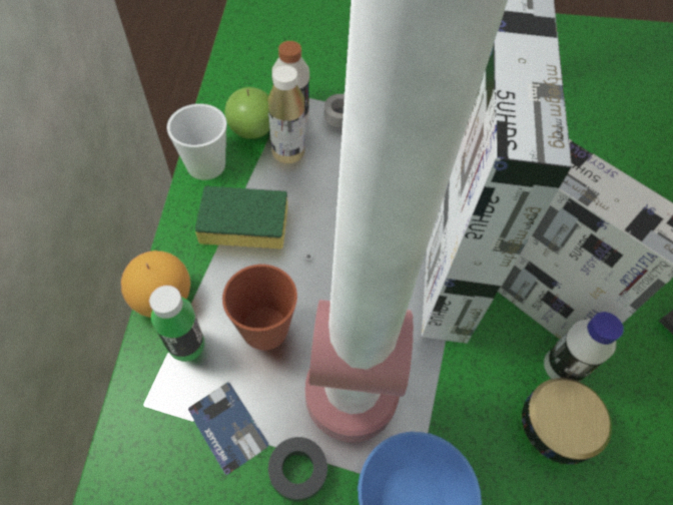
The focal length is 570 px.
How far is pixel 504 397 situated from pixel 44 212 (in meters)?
0.739

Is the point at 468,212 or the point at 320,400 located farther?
the point at 320,400

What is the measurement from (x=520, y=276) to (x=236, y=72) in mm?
545

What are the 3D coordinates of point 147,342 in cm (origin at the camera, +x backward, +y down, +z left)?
(-66.2, 10.5, 22.1)

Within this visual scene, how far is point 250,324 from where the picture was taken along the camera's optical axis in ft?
2.212

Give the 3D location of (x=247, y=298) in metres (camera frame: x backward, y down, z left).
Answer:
(-0.660, 0.053, 0.103)

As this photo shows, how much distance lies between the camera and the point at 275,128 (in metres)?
0.760

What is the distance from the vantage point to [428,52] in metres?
0.210

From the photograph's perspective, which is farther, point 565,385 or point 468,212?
point 565,385

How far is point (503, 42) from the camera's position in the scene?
477 millimetres

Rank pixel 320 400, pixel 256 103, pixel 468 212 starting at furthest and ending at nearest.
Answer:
pixel 256 103, pixel 320 400, pixel 468 212

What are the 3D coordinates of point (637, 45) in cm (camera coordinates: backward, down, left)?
(-98.0, -35.1, -51.0)

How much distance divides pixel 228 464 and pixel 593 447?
0.374 meters

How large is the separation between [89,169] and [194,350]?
0.568 meters

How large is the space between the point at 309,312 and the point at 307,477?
7.45 inches

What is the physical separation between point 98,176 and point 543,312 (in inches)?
33.00

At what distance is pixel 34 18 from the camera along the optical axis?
0.822 m

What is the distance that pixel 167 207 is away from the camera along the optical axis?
0.764 meters

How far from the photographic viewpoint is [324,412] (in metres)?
0.592

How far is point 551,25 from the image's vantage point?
1.612ft

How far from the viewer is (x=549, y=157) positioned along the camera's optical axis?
0.411 meters

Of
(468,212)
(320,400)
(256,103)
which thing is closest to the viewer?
(468,212)
